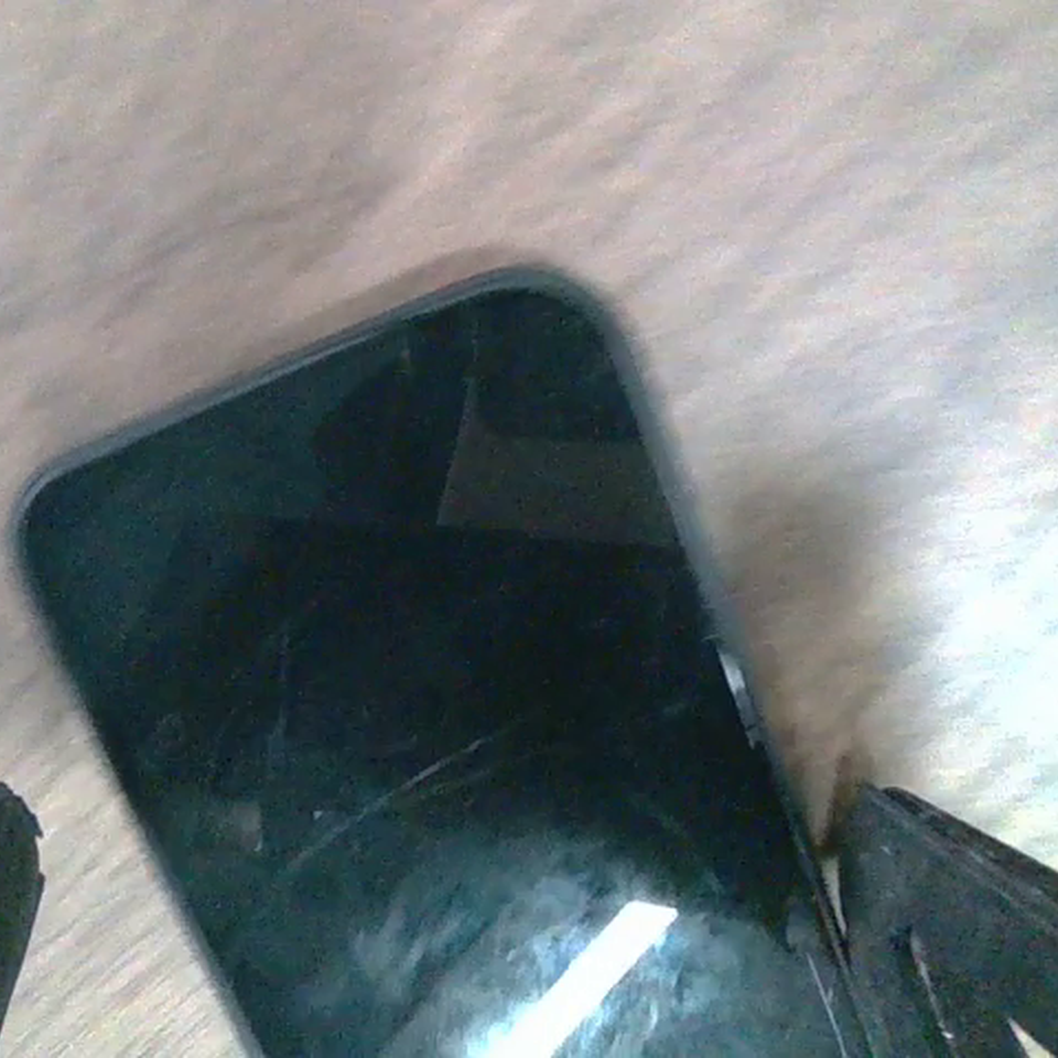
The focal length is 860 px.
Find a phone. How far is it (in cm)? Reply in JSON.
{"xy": [380, 605], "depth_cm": 9.6}
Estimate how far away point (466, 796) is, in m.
0.100
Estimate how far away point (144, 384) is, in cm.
9.5
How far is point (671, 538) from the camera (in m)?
0.091
